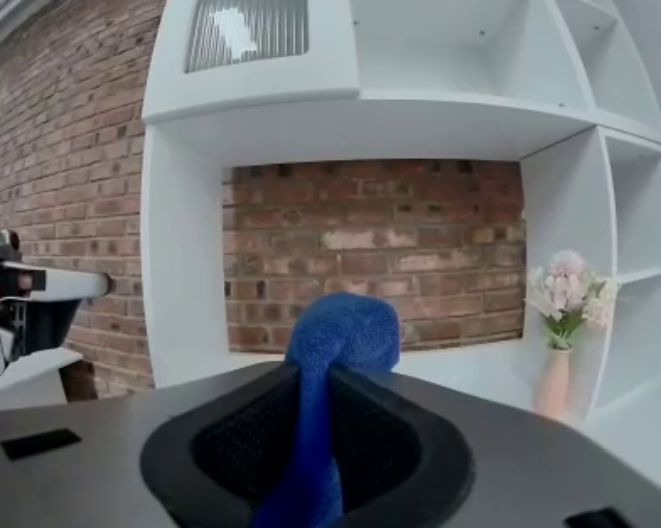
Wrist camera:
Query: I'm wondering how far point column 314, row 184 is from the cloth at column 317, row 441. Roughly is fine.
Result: 56 cm
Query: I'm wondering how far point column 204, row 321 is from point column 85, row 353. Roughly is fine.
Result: 66 cm
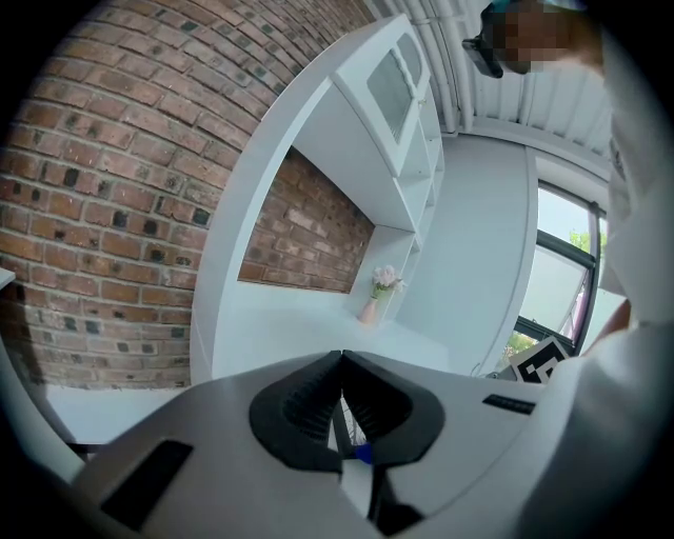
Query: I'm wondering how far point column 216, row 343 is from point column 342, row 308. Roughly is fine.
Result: 70 cm
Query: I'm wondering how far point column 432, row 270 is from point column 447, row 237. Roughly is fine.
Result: 28 cm
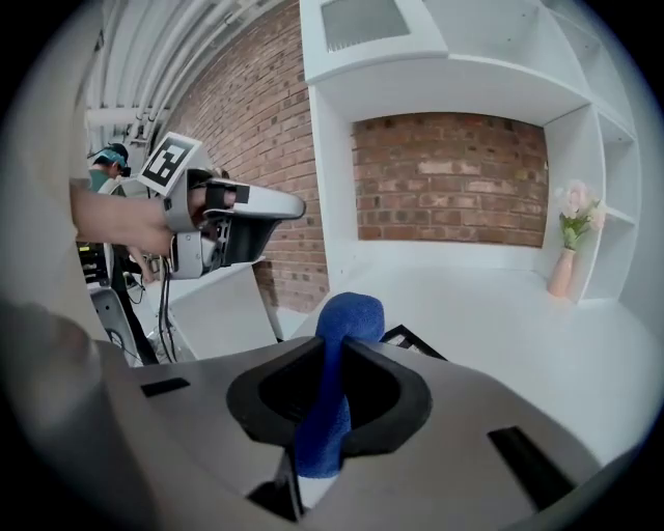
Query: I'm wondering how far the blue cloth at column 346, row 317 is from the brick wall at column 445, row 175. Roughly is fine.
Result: 61 cm
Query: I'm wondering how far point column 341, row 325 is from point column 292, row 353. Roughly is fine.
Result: 4 cm
